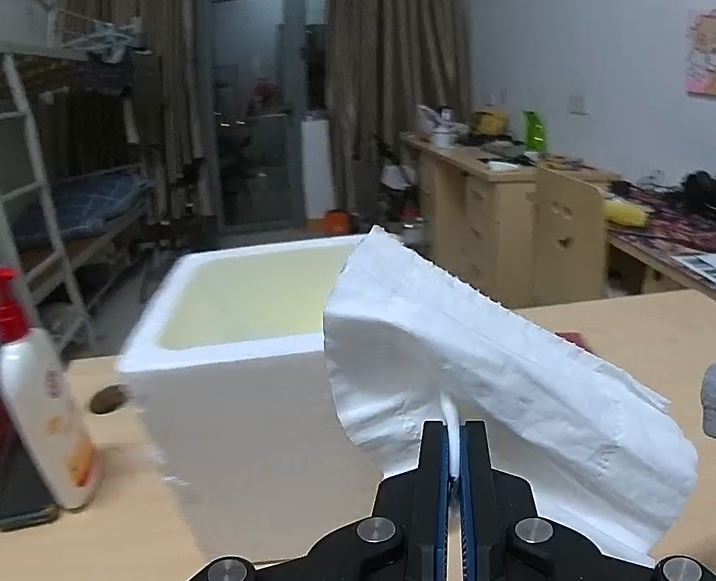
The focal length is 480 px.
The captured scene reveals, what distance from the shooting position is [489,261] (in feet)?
6.051

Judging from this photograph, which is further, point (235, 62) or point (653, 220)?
point (235, 62)

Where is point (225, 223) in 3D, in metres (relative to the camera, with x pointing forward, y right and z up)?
(3.844, -1.109, 0.549)

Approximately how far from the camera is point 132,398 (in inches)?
8.78

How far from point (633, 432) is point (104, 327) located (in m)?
2.756

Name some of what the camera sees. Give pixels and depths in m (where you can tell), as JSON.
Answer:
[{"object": "open white foam box", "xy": [244, 384], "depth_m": 0.226}, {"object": "red pump", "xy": [39, 400]}, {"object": "dark phone", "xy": [23, 493]}, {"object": "white folded tissue cloth", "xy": [493, 392], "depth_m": 0.116}]

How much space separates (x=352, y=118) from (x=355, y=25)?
2.438ft

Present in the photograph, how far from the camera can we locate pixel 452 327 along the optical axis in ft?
0.404

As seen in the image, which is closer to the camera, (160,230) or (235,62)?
(160,230)

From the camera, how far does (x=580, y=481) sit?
111 millimetres

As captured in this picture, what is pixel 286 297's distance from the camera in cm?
38.2

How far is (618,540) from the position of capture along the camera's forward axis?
107 millimetres

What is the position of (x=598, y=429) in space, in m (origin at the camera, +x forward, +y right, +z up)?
(0.109, 0.061, -0.036)

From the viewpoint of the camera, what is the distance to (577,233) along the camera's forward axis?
1003 millimetres

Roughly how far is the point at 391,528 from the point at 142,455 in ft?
1.280

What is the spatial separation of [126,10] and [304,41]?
1.495 metres

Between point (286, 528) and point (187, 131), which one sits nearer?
point (286, 528)

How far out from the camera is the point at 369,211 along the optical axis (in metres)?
3.280
